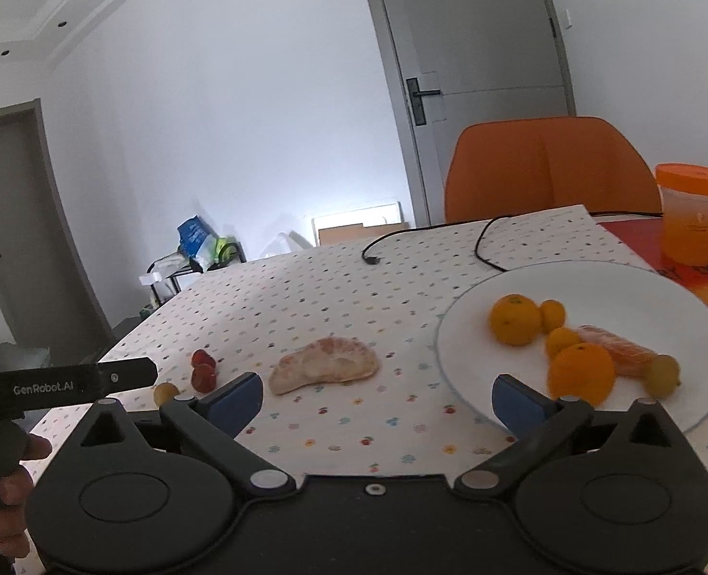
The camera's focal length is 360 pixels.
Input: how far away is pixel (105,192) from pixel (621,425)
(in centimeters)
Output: It comes to 277.4 cm.
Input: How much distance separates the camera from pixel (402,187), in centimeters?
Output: Maybe 169.8 cm.
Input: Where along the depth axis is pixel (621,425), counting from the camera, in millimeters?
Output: Maybe 61 mm.
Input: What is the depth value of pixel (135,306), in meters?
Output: Pixel (135,306) sits about 2.410 m away.
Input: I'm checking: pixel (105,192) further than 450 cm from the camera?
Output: No.
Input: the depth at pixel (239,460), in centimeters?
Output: 6.2 cm.
